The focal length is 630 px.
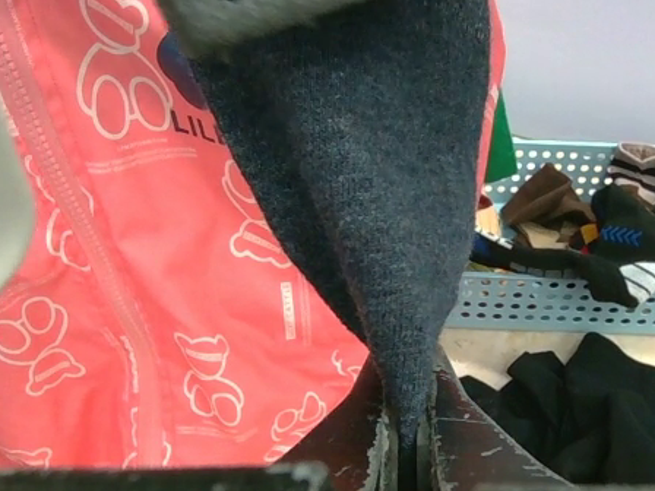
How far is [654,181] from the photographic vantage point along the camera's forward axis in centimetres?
62.9

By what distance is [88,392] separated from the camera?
0.40m

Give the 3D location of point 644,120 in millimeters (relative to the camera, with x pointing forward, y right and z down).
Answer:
(777, 409, -162)

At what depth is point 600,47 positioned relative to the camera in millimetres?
753

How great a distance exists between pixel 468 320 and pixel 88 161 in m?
0.39

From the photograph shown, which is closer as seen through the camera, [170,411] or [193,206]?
[193,206]

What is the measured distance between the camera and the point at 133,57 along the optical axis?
0.27m

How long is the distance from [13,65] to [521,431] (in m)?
0.38

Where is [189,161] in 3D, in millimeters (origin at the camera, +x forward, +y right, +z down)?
(305, -62, -38)

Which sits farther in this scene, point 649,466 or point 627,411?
point 627,411

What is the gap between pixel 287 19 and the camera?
7.6 centimetres

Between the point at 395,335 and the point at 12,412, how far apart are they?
33.6cm

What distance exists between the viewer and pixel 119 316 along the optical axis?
13.85 inches

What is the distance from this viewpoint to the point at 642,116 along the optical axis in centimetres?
77.4

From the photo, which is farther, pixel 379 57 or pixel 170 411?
pixel 170 411

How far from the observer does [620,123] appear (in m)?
0.79

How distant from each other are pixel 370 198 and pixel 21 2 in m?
0.22

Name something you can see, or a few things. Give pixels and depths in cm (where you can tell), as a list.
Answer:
- dark navy sock (366, 176): 10.2 cm
- blue basket (578, 300)
